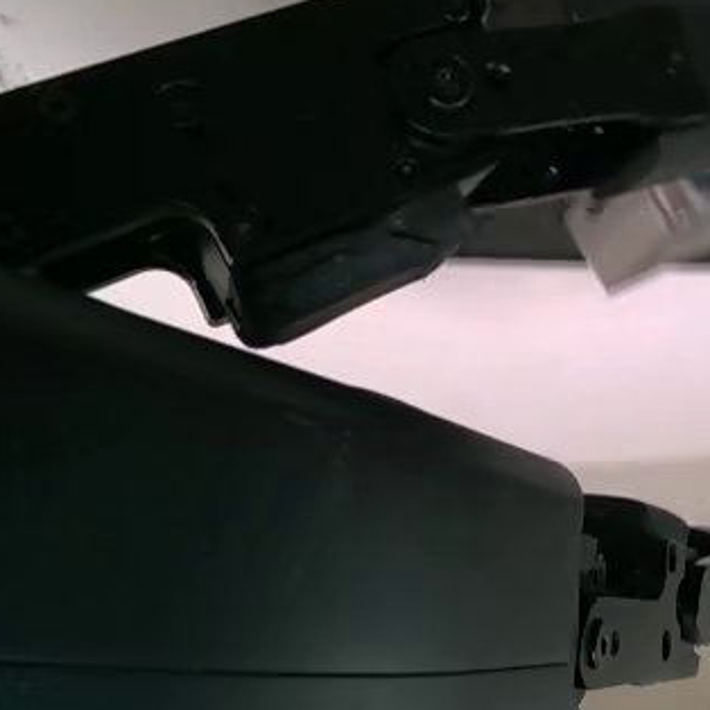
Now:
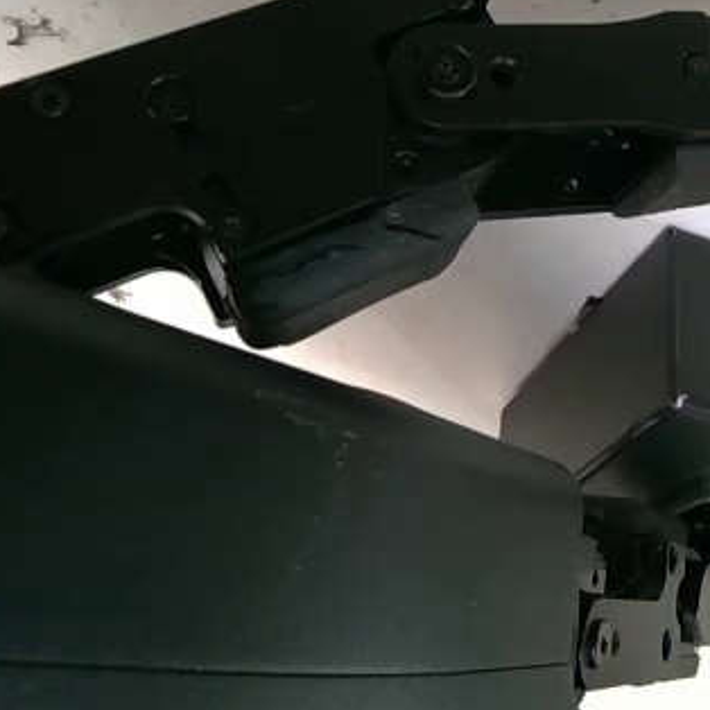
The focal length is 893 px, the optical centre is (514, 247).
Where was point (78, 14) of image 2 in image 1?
out of view
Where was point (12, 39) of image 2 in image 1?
out of view
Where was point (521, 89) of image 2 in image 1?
on the gripper
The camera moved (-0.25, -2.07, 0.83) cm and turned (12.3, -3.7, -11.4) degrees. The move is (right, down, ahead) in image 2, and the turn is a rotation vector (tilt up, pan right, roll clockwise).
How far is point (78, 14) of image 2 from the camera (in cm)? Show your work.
Match in image 1: out of view, so can't triangulate
Depth: about 14.3 cm
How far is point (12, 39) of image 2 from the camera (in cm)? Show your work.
Match in image 1: out of view, so can't triangulate
Depth: about 15.0 cm
